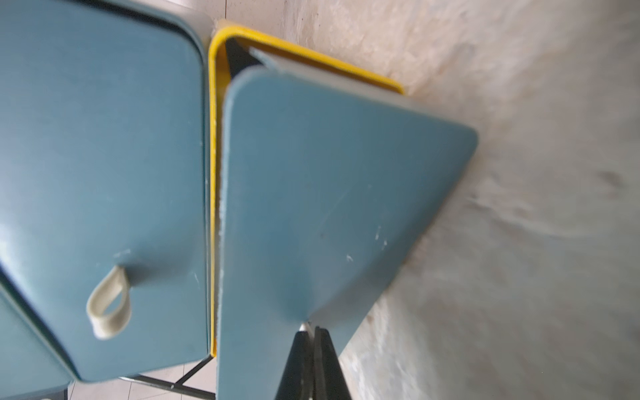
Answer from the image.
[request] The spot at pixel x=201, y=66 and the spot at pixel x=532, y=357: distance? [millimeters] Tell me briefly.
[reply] The spot at pixel x=201, y=66 and the spot at pixel x=532, y=357 are 113 mm apart.
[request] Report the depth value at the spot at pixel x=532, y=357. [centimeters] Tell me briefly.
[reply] The z-distance from the camera to the spot at pixel x=532, y=357 is 5.7 cm.
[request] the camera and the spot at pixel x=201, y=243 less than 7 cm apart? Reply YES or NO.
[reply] NO
